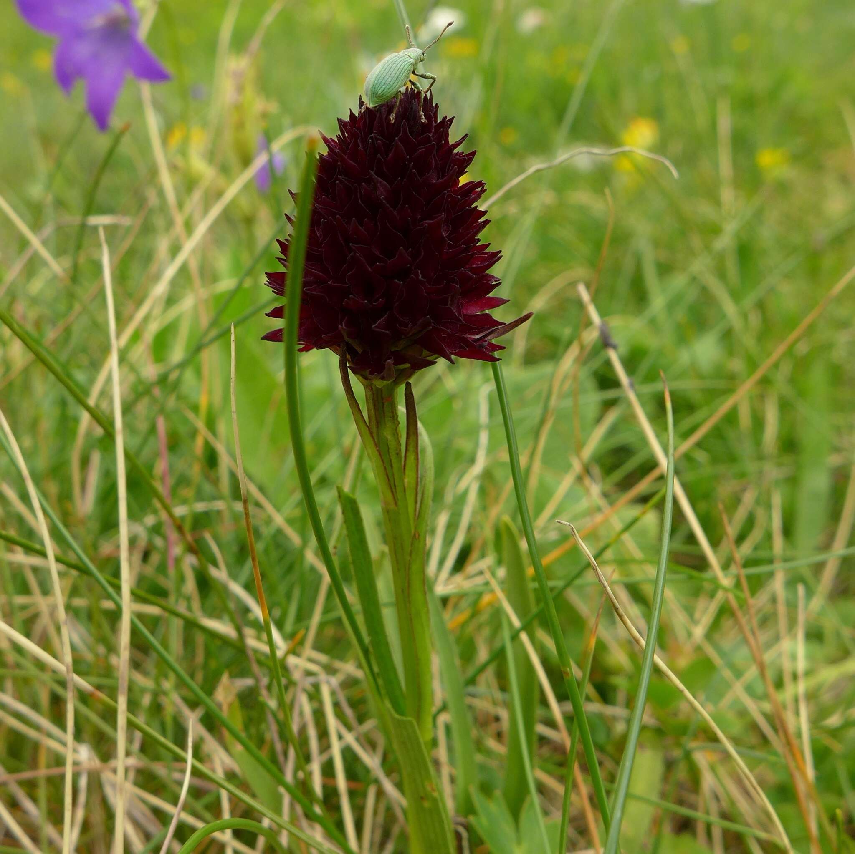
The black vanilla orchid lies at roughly 96 mm from the camera.
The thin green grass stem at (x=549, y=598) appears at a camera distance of 105 mm.
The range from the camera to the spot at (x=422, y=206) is 96 mm.
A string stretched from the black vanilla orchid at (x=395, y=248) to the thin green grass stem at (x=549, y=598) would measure 34 mm.
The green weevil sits 96 mm from the camera.
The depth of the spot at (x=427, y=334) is 99 mm.
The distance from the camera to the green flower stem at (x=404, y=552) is 108 mm.
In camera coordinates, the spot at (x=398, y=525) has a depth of 107 mm.
